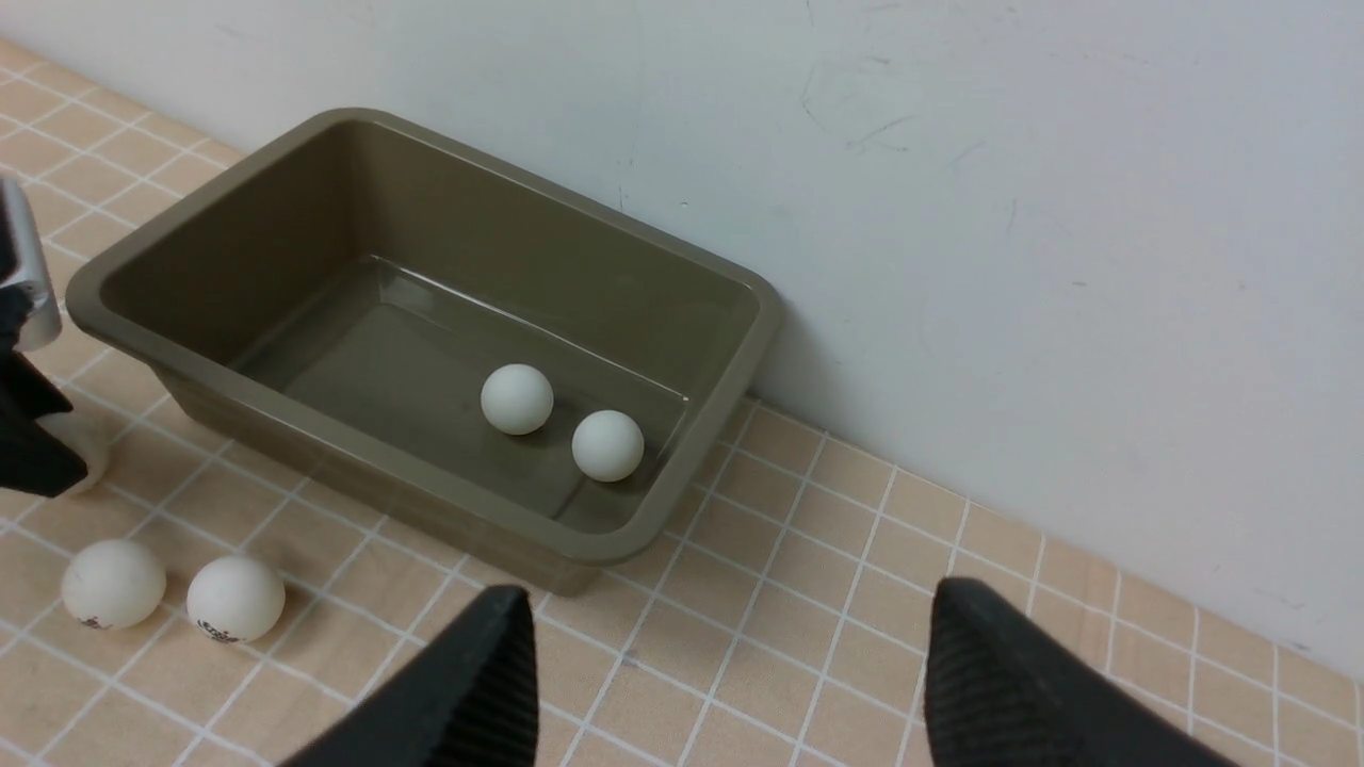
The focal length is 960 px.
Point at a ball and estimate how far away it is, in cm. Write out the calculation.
Location: (115, 573)
Edge pixels: (113, 539), (113, 627)
Apparent size = 627 - 539 = 88 px
Real size: about 3.9 cm
Distance = focal length * real size / apparent size = 960 * 3.9 / 88 = 42.5 cm
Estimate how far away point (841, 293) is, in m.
0.559
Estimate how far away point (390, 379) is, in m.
0.578
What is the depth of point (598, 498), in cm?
54.6
